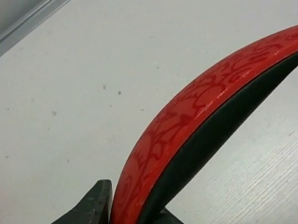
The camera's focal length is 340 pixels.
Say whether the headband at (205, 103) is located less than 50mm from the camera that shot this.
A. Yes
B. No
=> B
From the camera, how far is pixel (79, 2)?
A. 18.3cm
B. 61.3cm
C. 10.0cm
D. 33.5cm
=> B
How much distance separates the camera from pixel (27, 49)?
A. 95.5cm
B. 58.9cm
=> B
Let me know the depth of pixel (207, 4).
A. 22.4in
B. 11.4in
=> A
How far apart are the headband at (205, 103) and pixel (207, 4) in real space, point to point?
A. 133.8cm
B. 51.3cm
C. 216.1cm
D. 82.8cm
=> B
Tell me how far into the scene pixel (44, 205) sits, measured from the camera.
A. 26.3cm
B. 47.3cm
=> B
